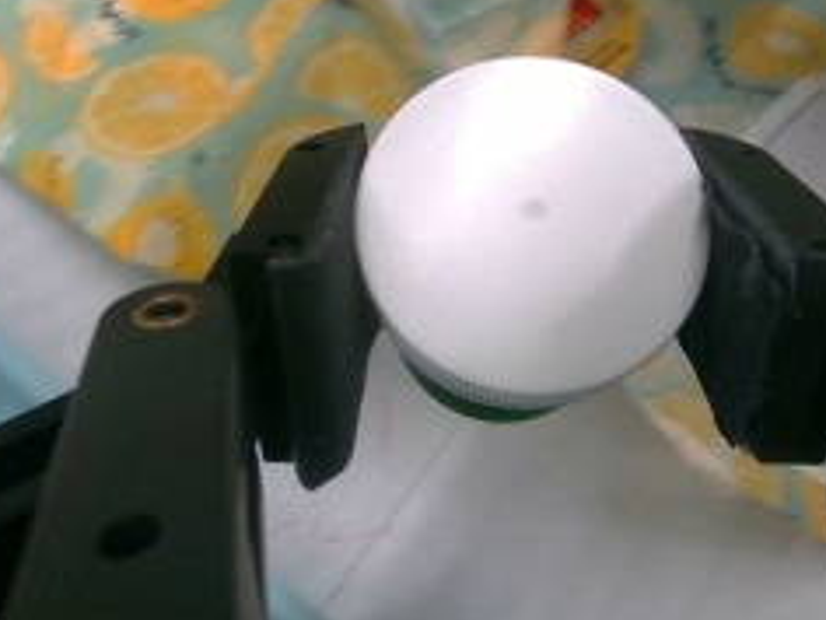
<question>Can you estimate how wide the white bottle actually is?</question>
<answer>3.9 cm</answer>
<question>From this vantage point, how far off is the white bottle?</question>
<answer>8.0 cm</answer>
